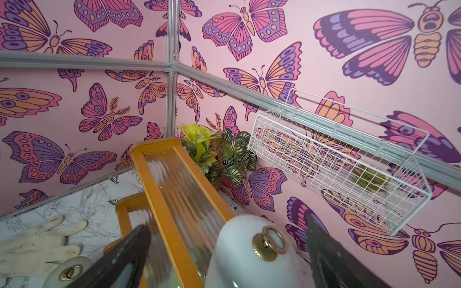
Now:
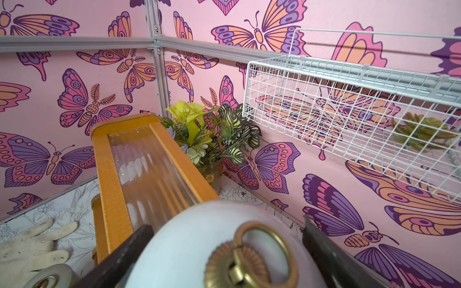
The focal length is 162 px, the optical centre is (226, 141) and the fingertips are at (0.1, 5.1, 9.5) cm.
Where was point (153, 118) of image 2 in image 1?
[177, 142]
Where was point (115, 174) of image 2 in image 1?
[156, 187]
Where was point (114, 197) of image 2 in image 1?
[161, 207]
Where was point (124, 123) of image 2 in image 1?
[155, 144]
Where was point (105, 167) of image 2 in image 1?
[147, 181]
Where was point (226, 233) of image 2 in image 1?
[257, 230]
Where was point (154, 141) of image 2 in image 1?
[179, 162]
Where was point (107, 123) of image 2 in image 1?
[143, 144]
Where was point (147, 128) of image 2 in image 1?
[171, 149]
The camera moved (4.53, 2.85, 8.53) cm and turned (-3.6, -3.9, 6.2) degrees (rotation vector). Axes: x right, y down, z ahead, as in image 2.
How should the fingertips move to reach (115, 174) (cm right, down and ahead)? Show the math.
In image 1: (156, 187)
Lens distortion: small
Without the rotation = (156, 187) rotated by (3.6, 3.9, -6.2) degrees = (174, 182)
Disparity in x = 174 − 115 = 59 px
Pixels from centre = 174 − 226 = -52 px
Depth = (focal length × move right − pixels from centre × move ahead) ÷ disparity = (162 × 4.53 − (-52) × 8.53) ÷ 59 = (733.86 − (-443.56)) ÷ 59 = 1177.42 ÷ 59 = 20.0 cm
Right of the camera ≈ -13.7 cm
Down from the camera ≈ 3.8 cm
Offset = (right, down, depth) − fingertips = (-13.7, 3.8, 20.0) − (0.1, 5.1, 9.5) = (-13.8, -1.3, 10.5) cm
Between the fingers? no
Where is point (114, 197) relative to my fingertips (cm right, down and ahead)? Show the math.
In image 1: (161, 207)
Lens distortion: small
Without the rotation = (161, 207) rotated by (3.6, 3.9, -6.2) degrees = (181, 200)
Disparity in x = 181 − 114 = 67 px
Pixels from centre = 181 − 226 = -45 px
Depth = (focal length × move right − pixels from centre × move ahead) ÷ disparity = (162 × 4.53 − (-45) × 8.53) ÷ 67 = (733.86 − (-383.85)) ÷ 67 = 1117.71 ÷ 67 = 16.7 cm
Right of the camera ≈ -11.6 cm
Down from the camera ≈ 5.4 cm
Offset = (right, down, depth) − fingertips = (-11.6, 5.4, 16.7) − (0.1, 5.1, 9.5) = (-11.7, 0.3, 7.2) cm
Between the fingers? no
